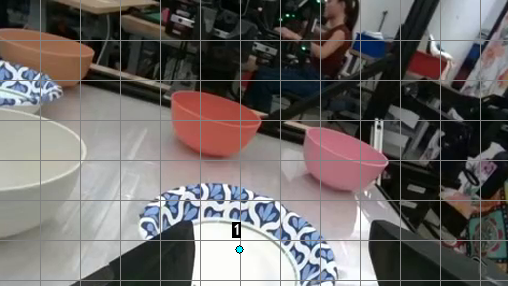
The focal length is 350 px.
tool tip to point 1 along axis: 8.0 inches
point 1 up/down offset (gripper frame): down: 5.1 inches
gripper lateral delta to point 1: left: 0.9 inches
